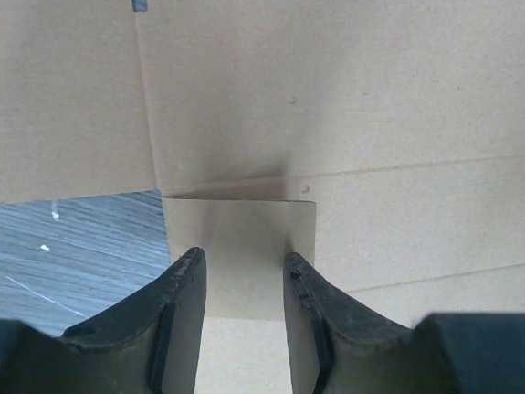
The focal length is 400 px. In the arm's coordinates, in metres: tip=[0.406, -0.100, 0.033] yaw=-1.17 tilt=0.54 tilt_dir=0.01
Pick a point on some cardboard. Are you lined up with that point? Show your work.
Cardboard: at (247, 231)
Where the gripper would land: (241, 255)
Error right in the image ≈ 0.003 m
Error up in the image ≈ 0.010 m
Image right, in the arm's axes = (cos(yaw), sin(yaw)) = (cos(-1.17), sin(-1.17)) = (0.390, -0.921)
Image up, in the arm's axes = (-sin(yaw), cos(yaw)) = (0.921, 0.390)
Move = error right * image right + error up * image up = 0.003 * (0.390, -0.921) + 0.010 * (0.921, 0.390) = (0.010, 0.001) m
Goal = tip + move = (0.406, -0.100) + (0.010, 0.001) = (0.416, -0.099) m
Length of the move = sqrt(0.010^2 + 0.001^2) = 0.010 m
Lined up (within 0.02 m)? 0.010 < 0.02, so yes
